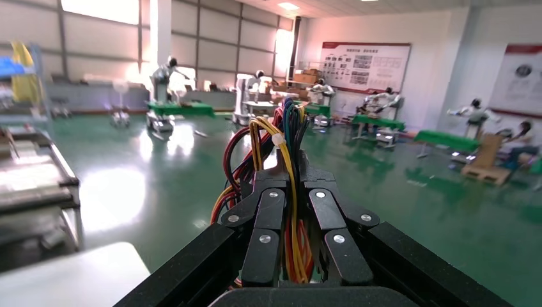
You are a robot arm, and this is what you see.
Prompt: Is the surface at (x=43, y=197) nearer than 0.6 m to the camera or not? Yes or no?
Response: no

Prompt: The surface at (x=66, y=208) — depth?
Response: 1.27 m

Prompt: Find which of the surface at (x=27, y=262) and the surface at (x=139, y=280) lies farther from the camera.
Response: the surface at (x=27, y=262)

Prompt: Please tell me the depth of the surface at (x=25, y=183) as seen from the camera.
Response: 1.23 m

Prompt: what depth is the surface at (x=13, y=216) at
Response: 1.15 m

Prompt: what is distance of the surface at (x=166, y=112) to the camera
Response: 5.82 m

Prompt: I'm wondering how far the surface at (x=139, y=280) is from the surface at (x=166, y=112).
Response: 5.38 m

